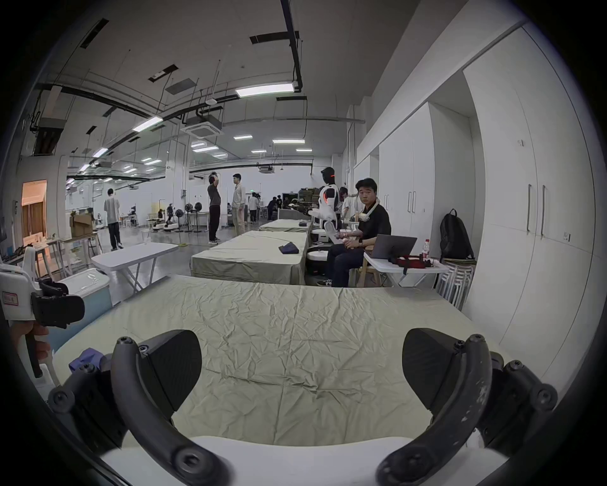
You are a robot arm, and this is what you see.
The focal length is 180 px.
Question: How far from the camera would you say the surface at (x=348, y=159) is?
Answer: 243.5 in

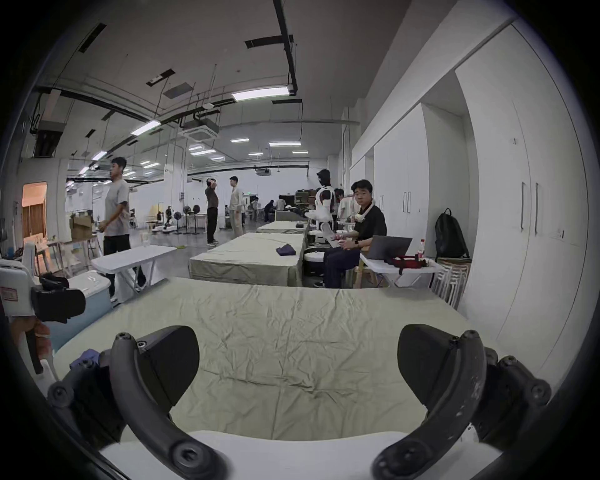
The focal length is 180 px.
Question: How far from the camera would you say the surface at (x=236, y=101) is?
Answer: 116.5 in

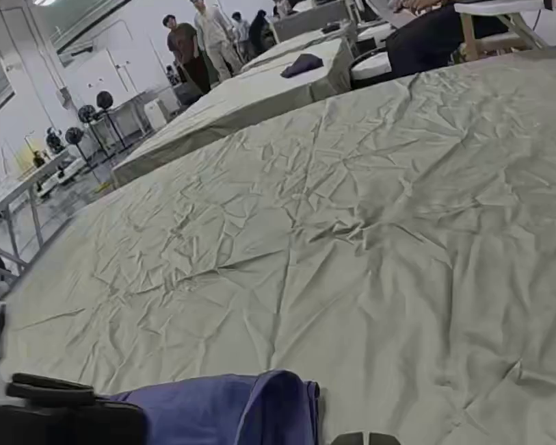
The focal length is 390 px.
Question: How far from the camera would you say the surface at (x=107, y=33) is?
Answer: 278.5 in

